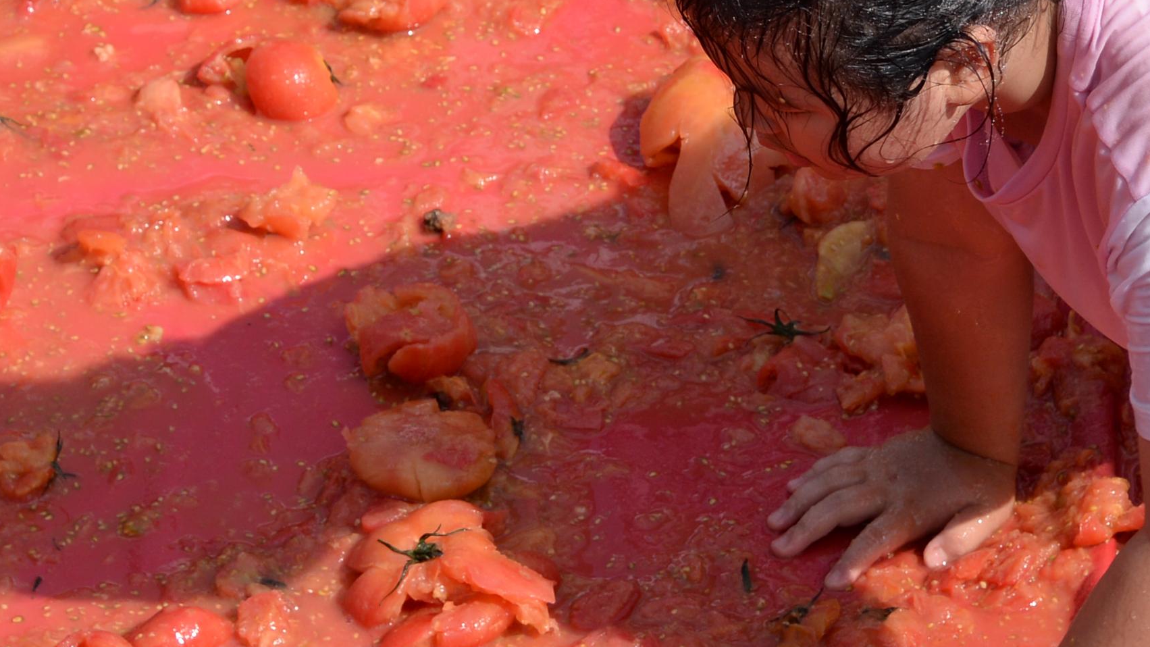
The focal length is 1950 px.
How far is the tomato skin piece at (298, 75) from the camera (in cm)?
305.9
